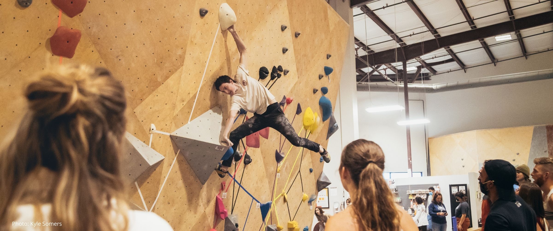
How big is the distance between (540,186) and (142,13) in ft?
11.4

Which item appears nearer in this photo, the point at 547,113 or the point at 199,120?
the point at 199,120

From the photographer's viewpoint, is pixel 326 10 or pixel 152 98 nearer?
pixel 152 98

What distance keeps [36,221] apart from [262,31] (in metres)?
3.28

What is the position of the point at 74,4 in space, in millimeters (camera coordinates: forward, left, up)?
(2199, 1155, 632)

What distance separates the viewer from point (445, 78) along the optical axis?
50.5 ft

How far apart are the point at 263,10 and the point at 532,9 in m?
8.96

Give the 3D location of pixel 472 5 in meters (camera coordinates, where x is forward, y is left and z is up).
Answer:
(9.16, -4.67, 2.61)

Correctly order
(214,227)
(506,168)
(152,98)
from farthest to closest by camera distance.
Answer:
1. (214,227)
2. (152,98)
3. (506,168)

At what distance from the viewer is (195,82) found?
3061mm

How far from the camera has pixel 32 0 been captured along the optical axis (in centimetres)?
205

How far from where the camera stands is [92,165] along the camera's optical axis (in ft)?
2.35

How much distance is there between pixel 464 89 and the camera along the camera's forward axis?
15008mm

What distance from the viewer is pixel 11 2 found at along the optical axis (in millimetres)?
1966

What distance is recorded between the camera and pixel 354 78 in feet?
25.3

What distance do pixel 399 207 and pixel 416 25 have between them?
966cm

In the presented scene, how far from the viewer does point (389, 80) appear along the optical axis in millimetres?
15578

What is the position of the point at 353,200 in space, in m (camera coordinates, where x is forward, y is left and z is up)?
(1.55, -0.31, -0.34)

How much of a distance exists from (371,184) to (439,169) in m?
14.3

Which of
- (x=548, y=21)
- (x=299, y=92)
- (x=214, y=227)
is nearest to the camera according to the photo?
(x=214, y=227)

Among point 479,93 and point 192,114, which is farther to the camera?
point 479,93

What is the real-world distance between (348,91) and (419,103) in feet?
30.8

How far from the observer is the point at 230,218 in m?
3.59
